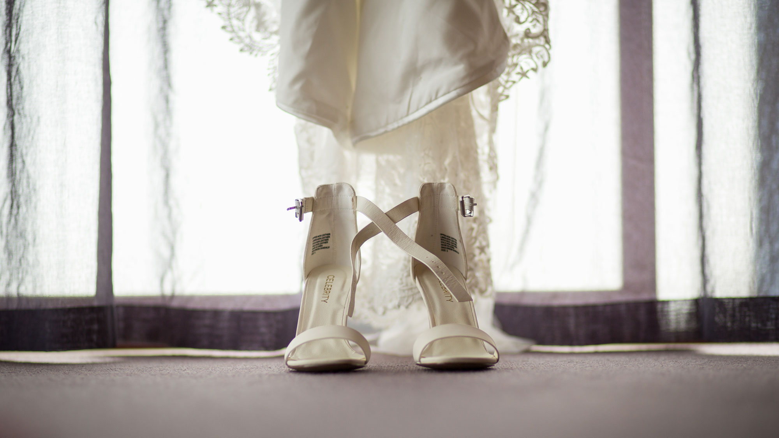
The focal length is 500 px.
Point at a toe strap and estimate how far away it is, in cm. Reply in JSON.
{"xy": [328, 335], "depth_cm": 48.9}
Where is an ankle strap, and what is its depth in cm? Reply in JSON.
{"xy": [402, 243], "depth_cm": 54.2}
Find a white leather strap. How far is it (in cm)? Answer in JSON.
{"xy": [370, 233], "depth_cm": 57.2}
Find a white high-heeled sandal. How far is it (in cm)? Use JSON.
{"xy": [328, 285], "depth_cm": 57.8}
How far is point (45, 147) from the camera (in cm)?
68.9
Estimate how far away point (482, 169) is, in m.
0.681
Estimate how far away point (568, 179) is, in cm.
73.5
